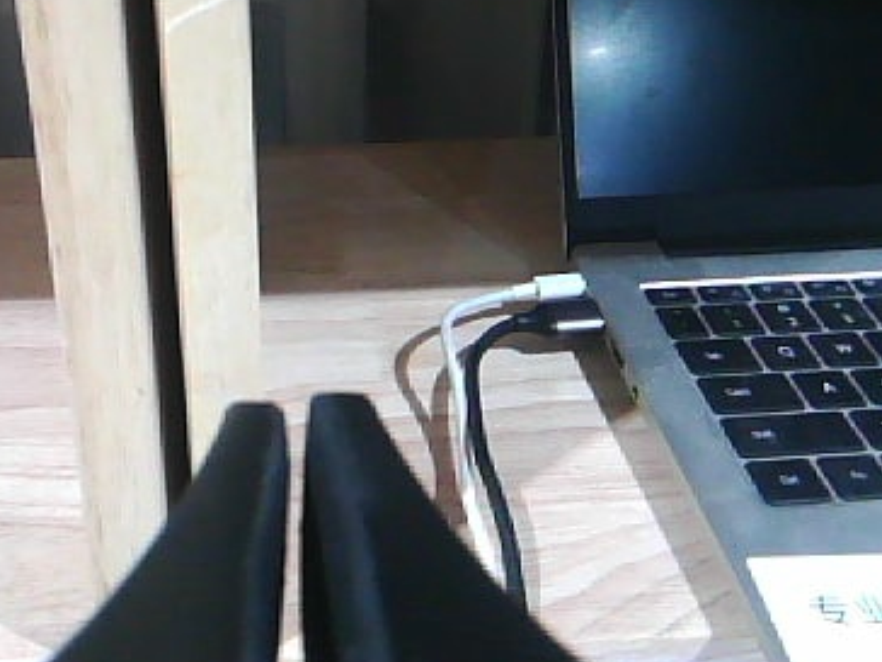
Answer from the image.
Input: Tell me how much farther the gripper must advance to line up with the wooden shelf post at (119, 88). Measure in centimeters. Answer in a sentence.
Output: The wooden shelf post at (119, 88) lies ahead of the gripper tips, along the gripper axis, by 12.2 cm.
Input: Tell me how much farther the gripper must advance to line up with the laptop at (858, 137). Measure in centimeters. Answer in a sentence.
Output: The laptop at (858, 137) lies ahead of the gripper tips, along the gripper axis, by 32.3 cm.
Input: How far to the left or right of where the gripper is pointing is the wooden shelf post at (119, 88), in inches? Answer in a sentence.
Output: Compared with the fingertips, the wooden shelf post at (119, 88) sits off to the side by 1.3 in to the left.
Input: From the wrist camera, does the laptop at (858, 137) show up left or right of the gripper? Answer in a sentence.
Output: With the gripper as reference, the laptop at (858, 137) sits to the right.
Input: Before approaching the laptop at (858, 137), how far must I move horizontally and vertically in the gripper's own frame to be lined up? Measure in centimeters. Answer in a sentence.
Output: Move the gripper 21.5 cm to the right and 7.8 cm down.
